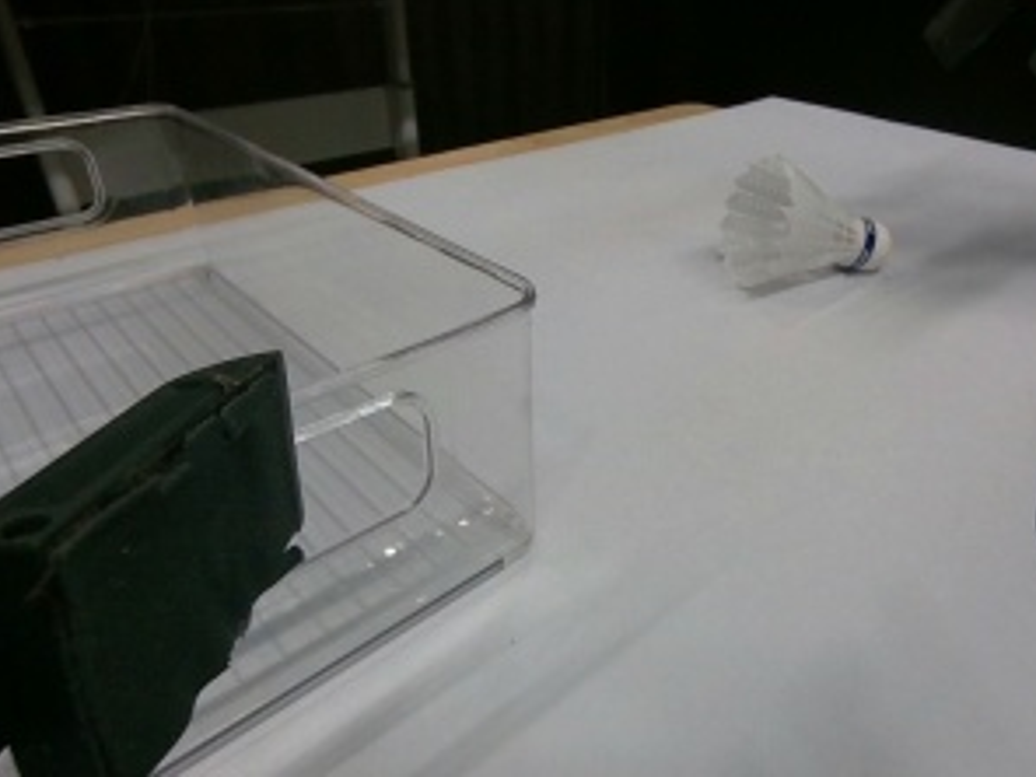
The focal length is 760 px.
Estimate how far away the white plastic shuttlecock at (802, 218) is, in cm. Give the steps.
Actual size ≈ 4.9 cm
Endpoints: (795, 168), (810, 272)
Apparent size = sqrt((810 - 795)^2 + (272 - 168)^2) = 105 px
Depth = focal length * actual size / apparent size = 760 * 4.9 / 105 = 35.5 cm
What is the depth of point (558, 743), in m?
0.164
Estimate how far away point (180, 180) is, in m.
0.346
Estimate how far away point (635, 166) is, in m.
0.528
